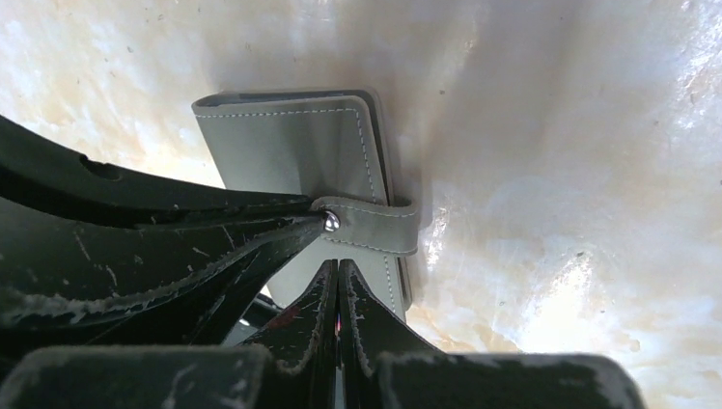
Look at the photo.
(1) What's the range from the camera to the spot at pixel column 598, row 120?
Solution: approx. 11.3 centimeters
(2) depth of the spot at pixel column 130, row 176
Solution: approx. 9.7 centimeters
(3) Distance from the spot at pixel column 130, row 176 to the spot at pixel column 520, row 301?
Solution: approx. 14.1 centimeters
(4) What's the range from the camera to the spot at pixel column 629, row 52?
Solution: approx. 10.2 centimeters
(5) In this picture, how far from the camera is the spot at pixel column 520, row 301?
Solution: approx. 16.2 centimeters
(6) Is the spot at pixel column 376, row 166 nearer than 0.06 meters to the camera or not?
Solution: nope
